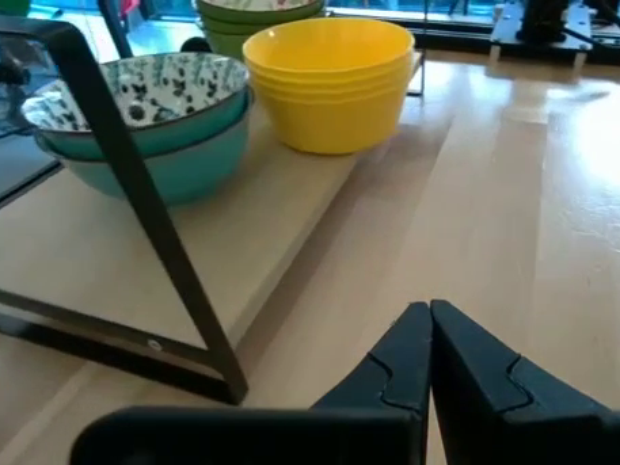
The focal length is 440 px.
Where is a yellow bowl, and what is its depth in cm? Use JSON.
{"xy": [338, 126], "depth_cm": 29.2}
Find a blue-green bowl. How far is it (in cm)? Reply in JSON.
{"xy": [190, 170], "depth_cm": 23.4}
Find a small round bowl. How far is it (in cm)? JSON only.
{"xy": [178, 90], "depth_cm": 29.4}
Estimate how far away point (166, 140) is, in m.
0.212
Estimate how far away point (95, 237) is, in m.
0.254
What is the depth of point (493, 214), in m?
0.340
